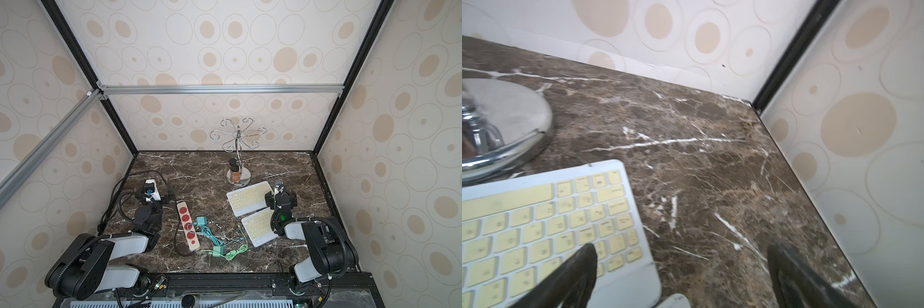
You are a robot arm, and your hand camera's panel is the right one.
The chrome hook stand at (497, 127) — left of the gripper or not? yes
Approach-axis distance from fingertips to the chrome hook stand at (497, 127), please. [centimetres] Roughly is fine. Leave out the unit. 11
